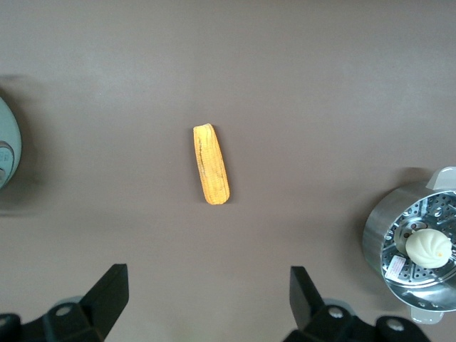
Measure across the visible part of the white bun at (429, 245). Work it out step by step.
Real size ≈ 7.2 cm
Edges: (420, 265), (437, 231)
Size in the image = √((437 − 420)² + (265 − 231)²) = 38 px
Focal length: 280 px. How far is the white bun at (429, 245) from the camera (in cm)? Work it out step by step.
Depth = focal length × real size ÷ size in the image = 280 × 7.2 ÷ 38 = 53.1 cm
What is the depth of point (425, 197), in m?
0.469
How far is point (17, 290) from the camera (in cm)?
62.1
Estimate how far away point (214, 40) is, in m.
0.510
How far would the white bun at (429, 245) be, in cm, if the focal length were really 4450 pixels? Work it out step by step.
Depth = focal length × real size ÷ size in the image = 4450 × 7.2 ÷ 38 = 843.2 cm
